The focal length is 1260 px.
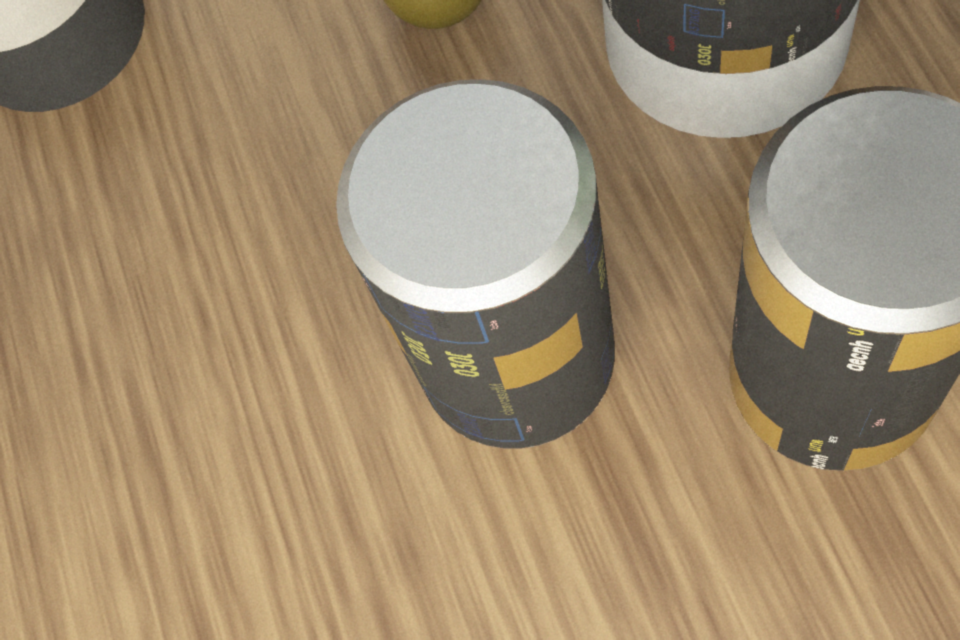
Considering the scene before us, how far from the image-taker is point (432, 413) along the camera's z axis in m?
0.421

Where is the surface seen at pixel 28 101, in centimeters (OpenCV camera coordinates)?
(-17.4, -8.4, 48.6)

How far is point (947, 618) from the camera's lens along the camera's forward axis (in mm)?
373

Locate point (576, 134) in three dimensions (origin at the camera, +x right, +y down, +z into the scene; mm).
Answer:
(24, -47, 317)

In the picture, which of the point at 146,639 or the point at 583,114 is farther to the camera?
the point at 583,114

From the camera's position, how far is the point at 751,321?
33.6cm

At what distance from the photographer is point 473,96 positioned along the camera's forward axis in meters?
0.322

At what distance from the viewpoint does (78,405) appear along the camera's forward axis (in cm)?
44.1

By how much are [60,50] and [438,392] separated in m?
0.208

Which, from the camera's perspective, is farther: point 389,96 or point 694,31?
point 389,96

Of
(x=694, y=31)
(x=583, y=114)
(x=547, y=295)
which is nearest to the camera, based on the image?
(x=547, y=295)

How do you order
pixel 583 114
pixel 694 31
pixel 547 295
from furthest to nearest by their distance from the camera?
1. pixel 583 114
2. pixel 694 31
3. pixel 547 295

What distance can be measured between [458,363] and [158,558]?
143 millimetres

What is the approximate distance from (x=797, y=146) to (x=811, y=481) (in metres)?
0.132

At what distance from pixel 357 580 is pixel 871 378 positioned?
0.177m

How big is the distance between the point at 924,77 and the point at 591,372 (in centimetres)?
17.2

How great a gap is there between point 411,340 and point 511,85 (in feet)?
0.237

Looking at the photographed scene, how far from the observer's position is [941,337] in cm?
29.2

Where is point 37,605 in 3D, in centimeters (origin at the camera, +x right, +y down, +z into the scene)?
(-14.6, 9.4, 41.4)

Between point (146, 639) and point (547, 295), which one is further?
point (146, 639)

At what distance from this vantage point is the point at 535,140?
315mm

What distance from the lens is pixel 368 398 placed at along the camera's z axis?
426 millimetres

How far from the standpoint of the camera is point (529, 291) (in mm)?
304
